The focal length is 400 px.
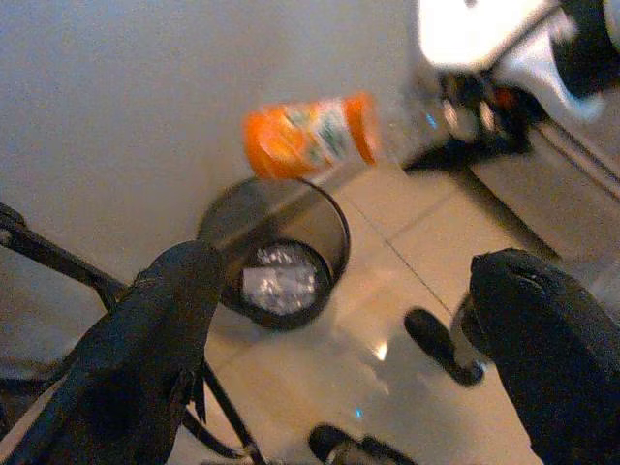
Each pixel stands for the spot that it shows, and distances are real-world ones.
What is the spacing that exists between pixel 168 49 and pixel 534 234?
2.910ft

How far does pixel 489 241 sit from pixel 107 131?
2.728 feet

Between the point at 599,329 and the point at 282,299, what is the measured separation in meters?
0.760

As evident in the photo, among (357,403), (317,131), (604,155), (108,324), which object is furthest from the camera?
(357,403)

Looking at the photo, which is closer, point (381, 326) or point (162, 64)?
point (162, 64)

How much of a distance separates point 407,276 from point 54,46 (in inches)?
29.75

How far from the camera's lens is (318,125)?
0.899 feet

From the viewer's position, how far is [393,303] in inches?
34.69

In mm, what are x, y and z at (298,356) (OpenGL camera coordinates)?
(-30, -262, -834)

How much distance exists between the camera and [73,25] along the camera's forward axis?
34.9cm

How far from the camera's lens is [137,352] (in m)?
0.061

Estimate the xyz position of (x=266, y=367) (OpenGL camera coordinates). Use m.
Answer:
(-0.096, -0.283, -0.822)

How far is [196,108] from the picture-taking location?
51.4cm

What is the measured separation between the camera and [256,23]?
473 mm

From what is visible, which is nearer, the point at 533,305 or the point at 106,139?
the point at 533,305

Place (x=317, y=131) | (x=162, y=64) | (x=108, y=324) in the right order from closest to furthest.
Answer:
1. (x=108, y=324)
2. (x=317, y=131)
3. (x=162, y=64)

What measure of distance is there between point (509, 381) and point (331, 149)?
0.211 m

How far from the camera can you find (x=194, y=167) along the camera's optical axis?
0.600 m

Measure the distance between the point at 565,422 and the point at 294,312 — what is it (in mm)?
710

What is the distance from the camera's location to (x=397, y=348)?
85.4cm

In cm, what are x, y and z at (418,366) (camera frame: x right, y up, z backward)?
(22.7, -29.0, -84.7)

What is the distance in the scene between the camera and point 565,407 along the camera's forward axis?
0.069 m
